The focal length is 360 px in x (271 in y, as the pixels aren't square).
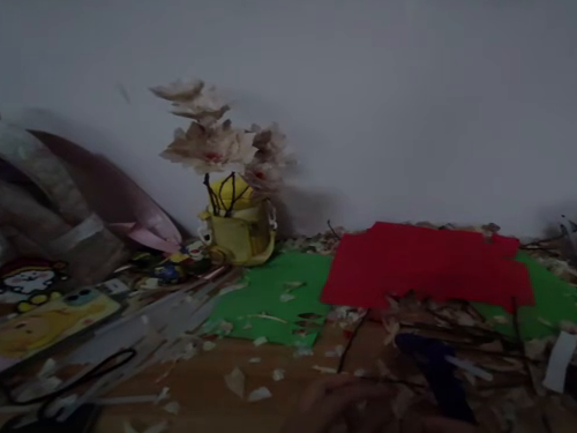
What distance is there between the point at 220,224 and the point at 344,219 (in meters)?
0.224

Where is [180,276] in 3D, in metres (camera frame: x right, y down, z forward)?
(-0.155, 0.119, 0.605)

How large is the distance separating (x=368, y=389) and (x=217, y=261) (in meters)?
0.376

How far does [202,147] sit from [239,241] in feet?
0.890

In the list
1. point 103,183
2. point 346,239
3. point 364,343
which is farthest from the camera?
point 103,183

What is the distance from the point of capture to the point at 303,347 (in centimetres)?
44.9

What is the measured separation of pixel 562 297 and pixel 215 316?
48.0 cm

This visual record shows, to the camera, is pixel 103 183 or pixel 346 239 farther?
pixel 103 183

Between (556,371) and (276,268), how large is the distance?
414mm

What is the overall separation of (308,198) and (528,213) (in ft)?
1.369

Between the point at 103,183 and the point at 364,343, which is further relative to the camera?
the point at 103,183

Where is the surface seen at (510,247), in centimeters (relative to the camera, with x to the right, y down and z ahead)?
(36.3, 7.1, 53.5)

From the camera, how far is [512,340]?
404 mm

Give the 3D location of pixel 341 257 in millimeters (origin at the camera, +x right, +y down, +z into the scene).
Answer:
(85, 87, 571)

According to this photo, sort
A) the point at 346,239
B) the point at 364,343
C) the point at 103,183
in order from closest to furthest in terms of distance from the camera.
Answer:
the point at 364,343
the point at 346,239
the point at 103,183

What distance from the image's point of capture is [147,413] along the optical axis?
0.398m

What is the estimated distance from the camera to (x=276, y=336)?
1.545 feet

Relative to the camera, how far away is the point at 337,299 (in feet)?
1.686

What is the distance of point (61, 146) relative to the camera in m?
0.699

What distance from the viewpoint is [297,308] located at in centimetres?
51.3

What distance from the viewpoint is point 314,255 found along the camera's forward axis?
622 millimetres

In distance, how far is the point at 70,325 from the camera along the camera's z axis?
0.516m

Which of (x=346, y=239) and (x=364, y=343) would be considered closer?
(x=364, y=343)
